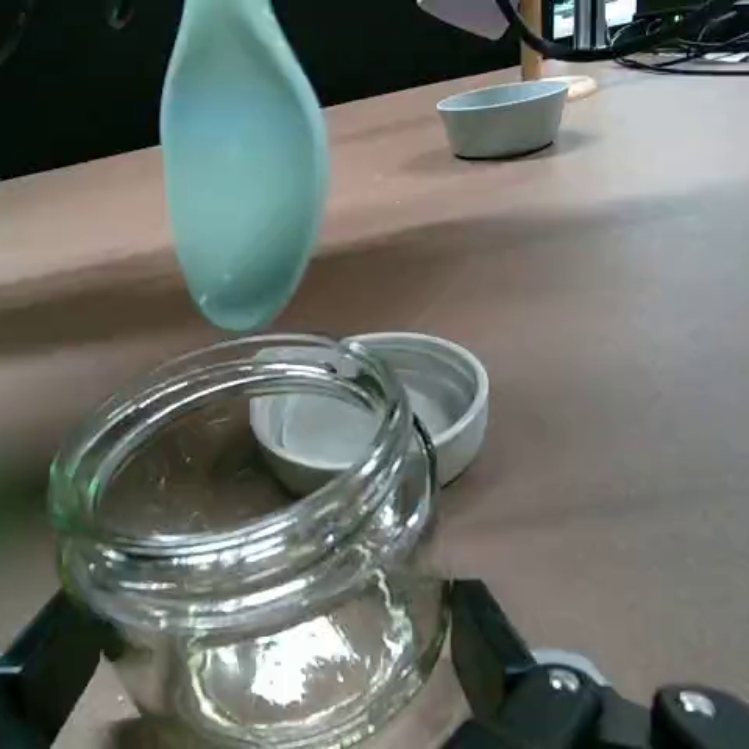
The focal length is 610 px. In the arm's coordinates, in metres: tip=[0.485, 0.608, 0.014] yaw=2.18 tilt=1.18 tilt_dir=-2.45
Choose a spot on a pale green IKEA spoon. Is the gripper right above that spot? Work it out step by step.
Pale green IKEA spoon: at (241, 172)
Spot straight below the gripper: (293, 627)
Gap right in the picture: about -0.002 m
Gap up in the picture: about 0.115 m
Picture right, in the arm's axes = (cos(yaw), sin(yaw)) = (cos(2.18), sin(2.18)) = (-0.572, 0.820)
Picture up, in the arm's axes = (-sin(yaw), cos(yaw)) = (-0.820, -0.572)
Move = gap right * picture right + gap up * picture up = -0.002 * (-0.572, 0.820) + 0.115 * (-0.820, -0.572) = (-0.093, -0.067) m
New position = tip + move = (0.485, 0.608) + (-0.093, -0.067) = (0.392, 0.541) m
Length of the move = sqrt((-0.093)^2 + (-0.067)^2) = 0.115 m
Lined up (within 0.02 m)? 0.115 >= 0.02, so no
